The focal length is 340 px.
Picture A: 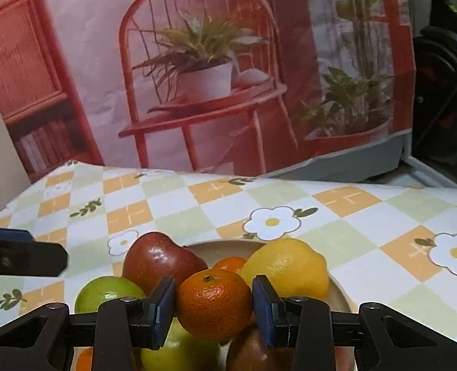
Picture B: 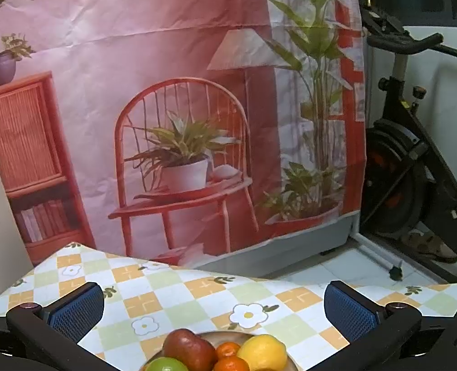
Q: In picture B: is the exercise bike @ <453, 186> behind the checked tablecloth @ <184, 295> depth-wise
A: yes
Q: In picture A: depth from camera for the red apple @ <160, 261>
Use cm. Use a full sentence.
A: The image puts the red apple @ <160, 261> at a depth of 21.6 centimetres.
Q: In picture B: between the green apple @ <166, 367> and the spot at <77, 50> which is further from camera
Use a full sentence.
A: For the green apple @ <166, 367> versus the spot at <77, 50>, the deeper object is the spot at <77, 50>.
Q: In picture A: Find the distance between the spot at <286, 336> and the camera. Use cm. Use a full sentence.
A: The camera sees the spot at <286, 336> at a depth of 9.3 centimetres.
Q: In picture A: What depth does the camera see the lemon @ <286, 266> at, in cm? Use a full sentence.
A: From the lens, the lemon @ <286, 266> is about 19.4 centimetres away.
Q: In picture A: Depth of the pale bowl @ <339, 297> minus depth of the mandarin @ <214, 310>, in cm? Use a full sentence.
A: From the viewpoint, the pale bowl @ <339, 297> is farther than the mandarin @ <214, 310> by approximately 7.7 centimetres.
